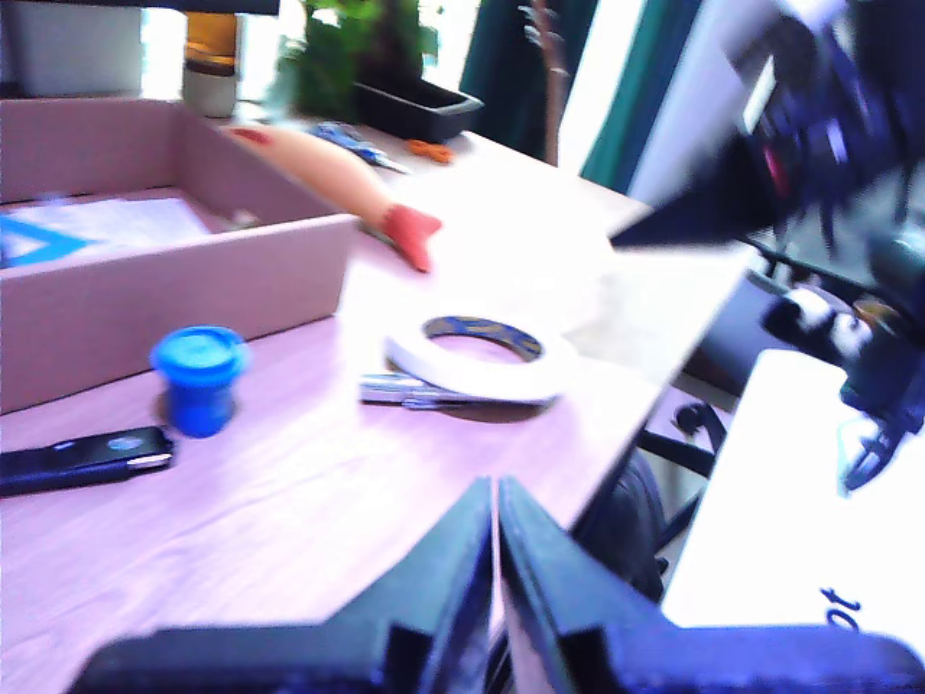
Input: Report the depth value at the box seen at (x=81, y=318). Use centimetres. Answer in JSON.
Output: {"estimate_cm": 28.8}
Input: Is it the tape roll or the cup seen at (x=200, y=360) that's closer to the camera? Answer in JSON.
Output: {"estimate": "cup"}
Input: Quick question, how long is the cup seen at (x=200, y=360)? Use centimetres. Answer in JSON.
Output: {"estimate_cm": 4.9}
